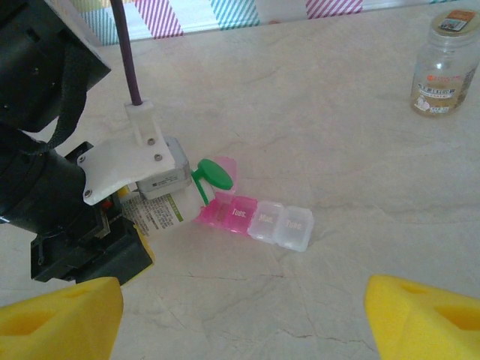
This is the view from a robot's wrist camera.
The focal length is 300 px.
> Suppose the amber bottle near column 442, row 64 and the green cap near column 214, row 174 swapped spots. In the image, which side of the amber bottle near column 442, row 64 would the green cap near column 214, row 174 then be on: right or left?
Right
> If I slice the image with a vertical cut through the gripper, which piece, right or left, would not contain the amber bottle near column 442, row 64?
Left
